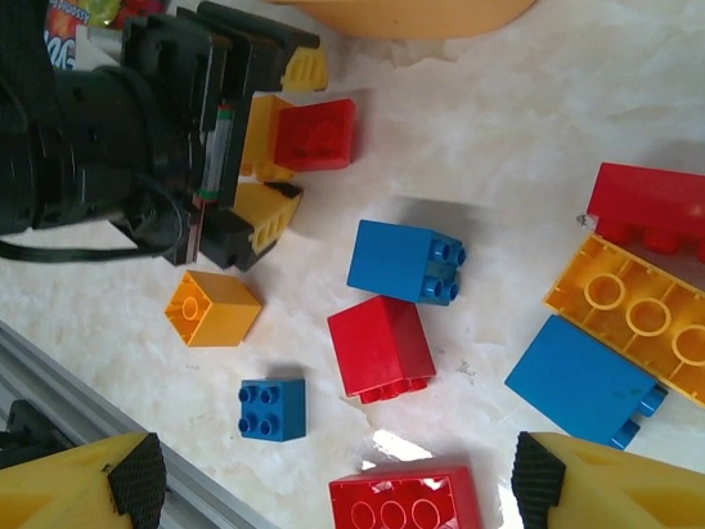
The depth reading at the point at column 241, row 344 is 12.4 in.
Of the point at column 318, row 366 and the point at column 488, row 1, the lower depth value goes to the point at column 488, row 1.
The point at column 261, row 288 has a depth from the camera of 12.2 in.
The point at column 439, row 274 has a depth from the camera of 8.9 in.
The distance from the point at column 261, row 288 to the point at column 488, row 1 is 7.6 in.
